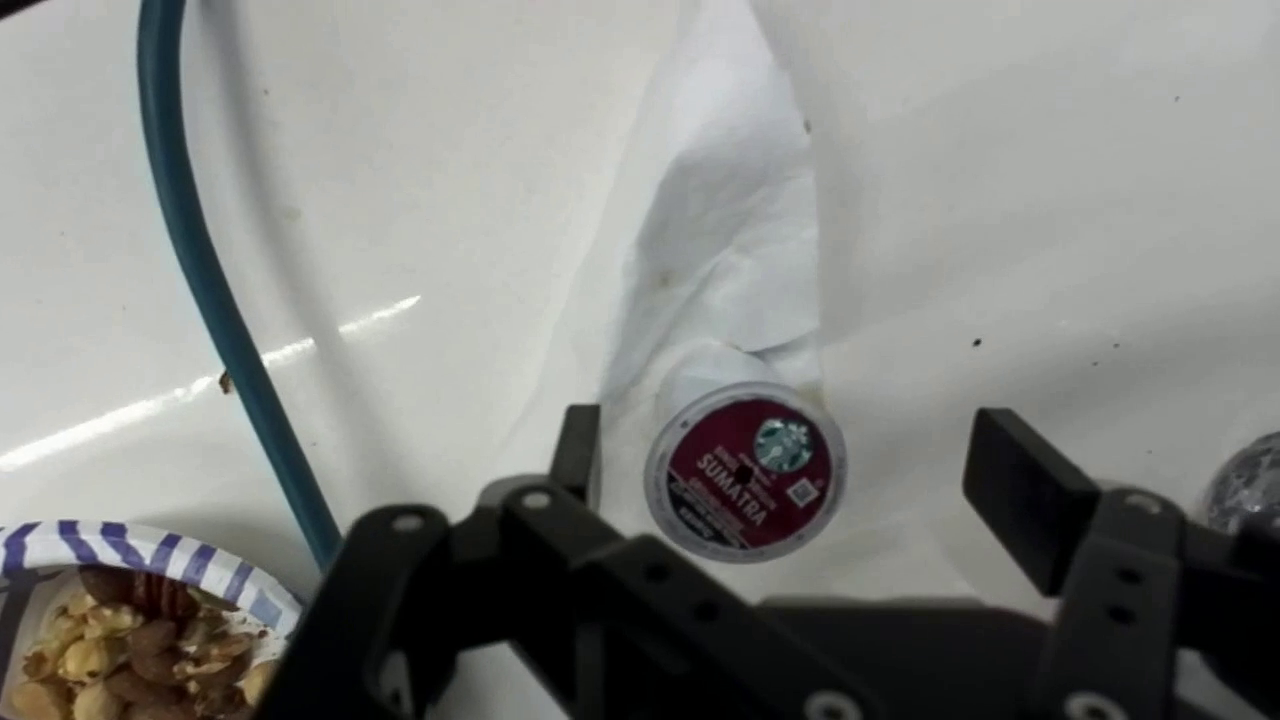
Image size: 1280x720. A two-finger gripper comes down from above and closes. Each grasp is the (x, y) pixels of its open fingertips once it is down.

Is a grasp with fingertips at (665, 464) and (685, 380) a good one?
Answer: No

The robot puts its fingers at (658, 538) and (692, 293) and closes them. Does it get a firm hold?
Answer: Yes

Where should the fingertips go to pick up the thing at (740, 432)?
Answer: [[608, 470], [856, 390]]

